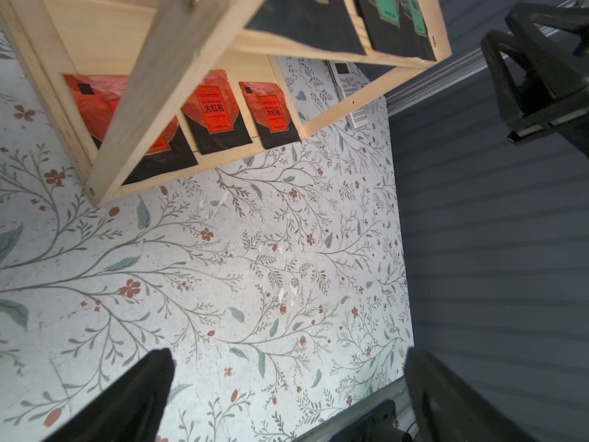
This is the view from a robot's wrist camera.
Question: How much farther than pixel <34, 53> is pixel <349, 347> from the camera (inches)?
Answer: 9.8 in

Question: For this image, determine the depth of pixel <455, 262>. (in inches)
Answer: 25.2 in

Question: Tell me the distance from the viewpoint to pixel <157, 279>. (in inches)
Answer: 9.2 in

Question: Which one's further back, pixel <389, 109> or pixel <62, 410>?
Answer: Pixel <389, 109>

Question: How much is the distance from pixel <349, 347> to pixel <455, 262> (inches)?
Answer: 15.3 in

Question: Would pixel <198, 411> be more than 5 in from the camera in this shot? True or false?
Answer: True

